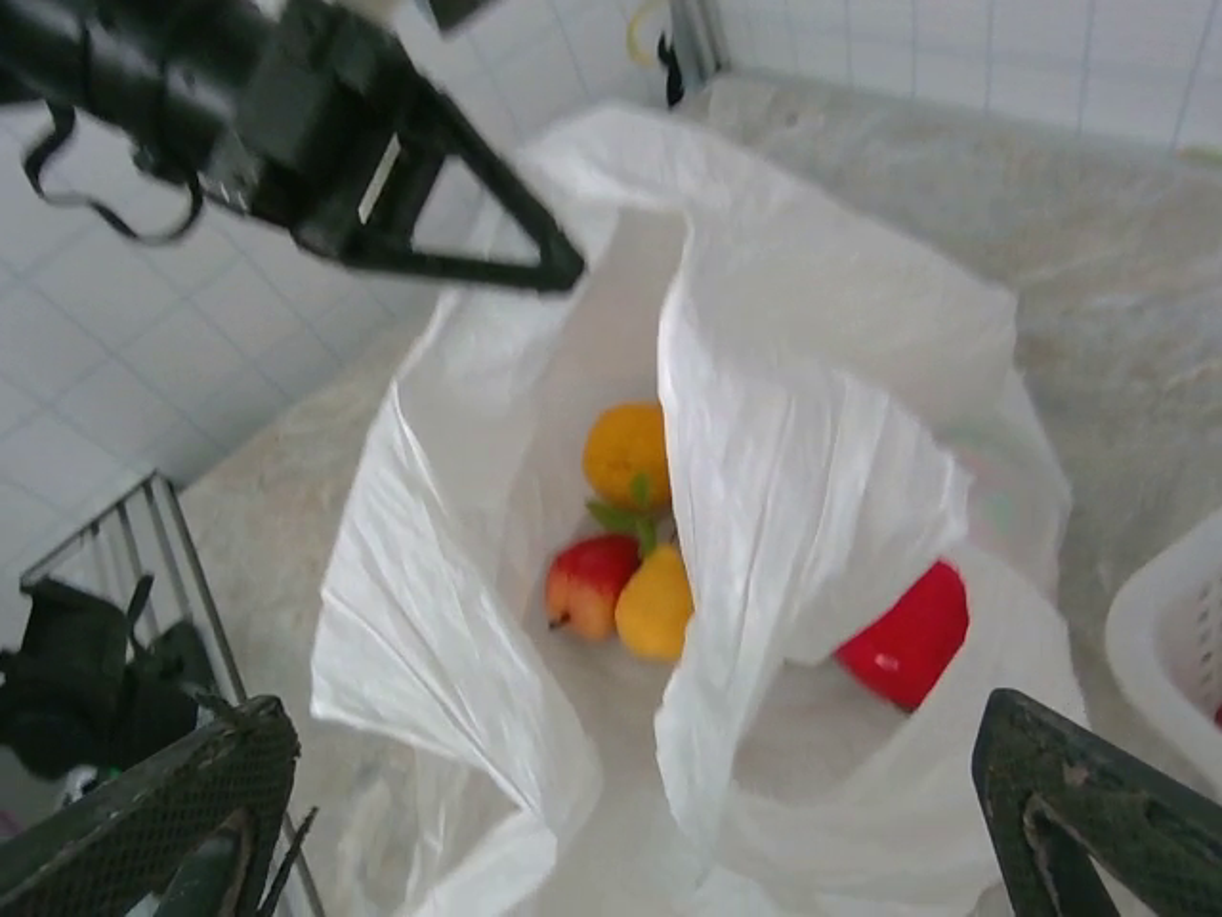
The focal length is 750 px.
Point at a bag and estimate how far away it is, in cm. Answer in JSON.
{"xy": [430, 621], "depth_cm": 21.5}
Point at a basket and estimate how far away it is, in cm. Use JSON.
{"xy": [1165, 621], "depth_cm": 25.3}
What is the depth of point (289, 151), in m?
0.206
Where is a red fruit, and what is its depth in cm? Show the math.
Pixel: (592, 572)
Edges: (570, 630), (605, 535)
Size in pixels = sqrt((605 - 570)**2 + (630 - 535)**2) = 101 px
Actual size ~ 5.9 cm
Depth = focal length * actual size / size in pixels = 750 * 5.9 / 101 = 43.8 cm
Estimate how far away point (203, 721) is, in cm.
49.0
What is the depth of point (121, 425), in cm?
68.1
